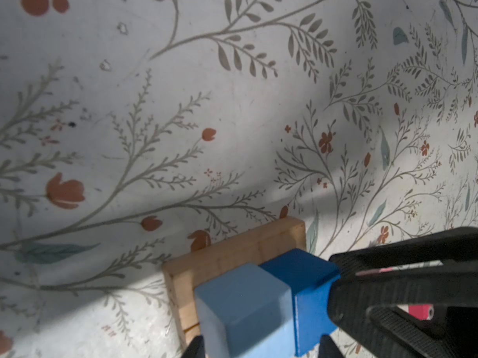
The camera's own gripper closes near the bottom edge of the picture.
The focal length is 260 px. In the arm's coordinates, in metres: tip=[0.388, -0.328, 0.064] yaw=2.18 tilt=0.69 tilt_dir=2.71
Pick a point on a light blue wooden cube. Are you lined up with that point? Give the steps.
Light blue wooden cube: at (247, 311)
Going straight down, the gripper lands at: (254, 349)
Gap right in the picture ≈ -0.002 m
Gap up in the picture ≈ 0.013 m
Picture right, in the arm's axes = (cos(yaw), sin(yaw)) = (cos(2.18), sin(2.18)) = (-0.572, 0.820)
Picture up, in the arm's axes = (-sin(yaw), cos(yaw)) = (-0.820, -0.572)
Move = gap right × picture right + gap up × picture up = -0.002 × (-0.572, 0.820) + 0.013 × (-0.820, -0.572) = (-0.010, -0.009) m
Target = tip + move = (0.388, -0.328) + (-0.010, -0.009) = (0.378, -0.337) m
Distance to move = √((-0.010)² + (-0.009)²) = 0.013 m
Lined up (within 0.02 m)? 0.013 < 0.02, so yes
